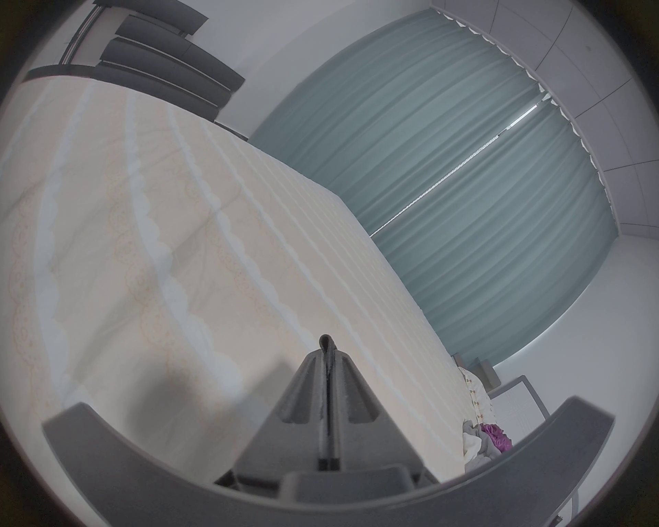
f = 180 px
In camera coordinates, pixel (188, 307) has a depth of 91 mm.
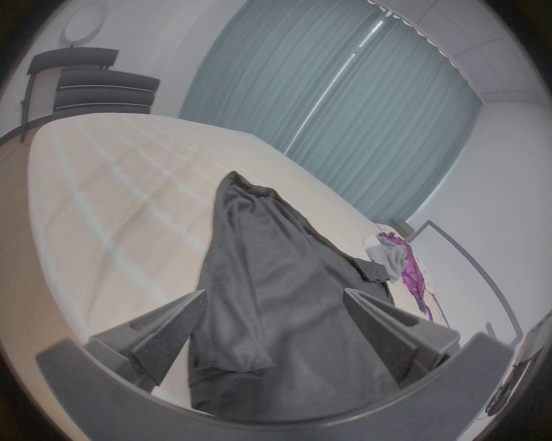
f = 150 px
In camera coordinates, pixel (238, 198) has a depth of 290 mm.
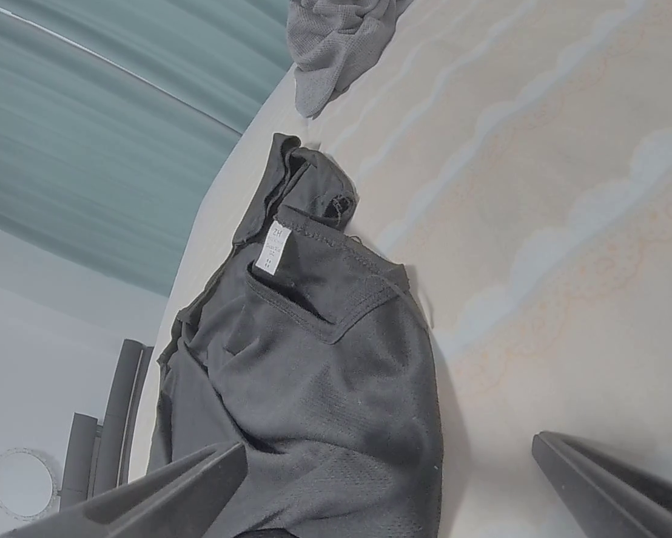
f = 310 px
In camera coordinates, pixel (495, 45) has a depth of 162 mm.
